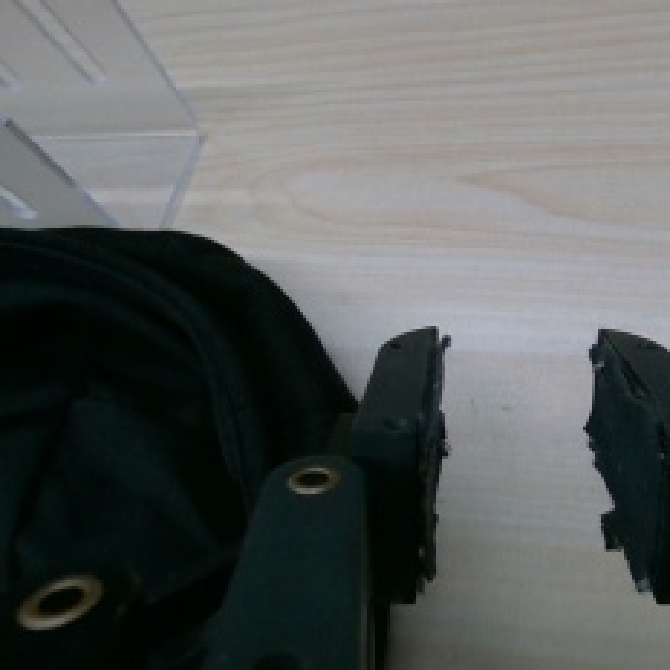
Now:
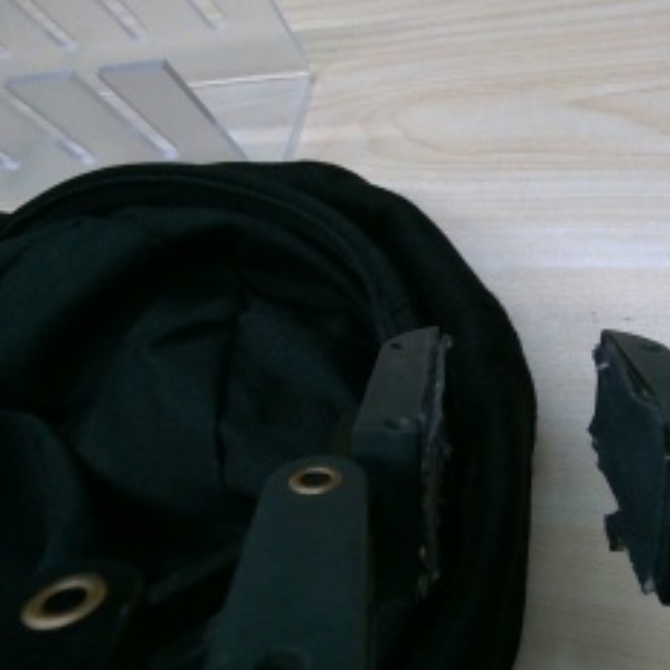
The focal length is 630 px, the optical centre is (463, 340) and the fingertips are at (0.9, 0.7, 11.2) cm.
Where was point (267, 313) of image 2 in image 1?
[105, 401]
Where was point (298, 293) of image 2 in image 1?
[146, 378]
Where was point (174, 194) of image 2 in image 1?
[0, 265]
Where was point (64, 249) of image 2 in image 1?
out of view
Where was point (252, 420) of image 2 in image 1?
[60, 531]
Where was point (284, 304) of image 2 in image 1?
[129, 391]
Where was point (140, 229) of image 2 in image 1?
out of view
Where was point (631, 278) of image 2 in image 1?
[511, 365]
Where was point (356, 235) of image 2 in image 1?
[202, 324]
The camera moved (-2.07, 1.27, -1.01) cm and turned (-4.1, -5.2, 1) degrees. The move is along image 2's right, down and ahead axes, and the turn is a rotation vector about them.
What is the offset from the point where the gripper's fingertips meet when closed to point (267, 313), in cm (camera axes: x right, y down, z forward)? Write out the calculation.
Match in image 1: (105, 401)
Lens distortion: small
With the camera's turn undone = (105, 401) rotated by (4.1, 5.2, -1) degrees = (179, 359)
Disparity in x = 179 - 267 = -88 px
Pixels from centre = 179 - 463 = -284 px
Depth = (focal length × move right - pixels from centre × move ahead) / disparity = (630 × (-2.07) - (-284) × (-1.01)) / (-88) = (-1304.1 - 286.84) / (-88) = -1590.94 / (-88) = 18.1 cm
Right of the camera = (x - centre x) × depth / focal length = (267 - 463) × 18.1 / 630 = -5.6 cm
Down from the camera = (y - centre y) × depth / focal length = (313 - 340) × 18.1 / 630 = -0.8 cm
Offset = (right, down, depth) - fingertips = (-5.6, -0.8, 18.1) - (0.9, 0.7, 11.2) = (-6.5, -1.5, 6.9) cm
Between the fingers? no
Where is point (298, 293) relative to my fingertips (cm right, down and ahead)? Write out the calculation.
Match in image 1: (146, 378)
Lens distortion: small
With the camera's turn undone = (146, 378) rotated by (4.1, 5.2, -1) degrees = (216, 337)
Disparity in x = 216 - 298 = -82 px
Pixels from centre = 216 - 463 = -247 px
Depth = (focal length × move right - pixels from centre × move ahead) / disparity = (630 × (-2.07) - (-247) × (-1.01)) / (-82) = (-1304.1 - 249.47) / (-82) = -1553.57 / (-82) = 18.9 cm
Right of the camera = (x - centre x) × depth / focal length = (298 - 463) × 18.9 / 630 = -4.9 cm
Down from the camera = (y - centre y) × depth / focal length = (293 - 340) × 18.9 / 630 = -1.4 cm
Offset = (right, down, depth) - fingertips = (-4.9, -1.4, 18.9) - (0.9, 0.7, 11.2) = (-5.8, -2.1, 7.7) cm
Between the fingers? no
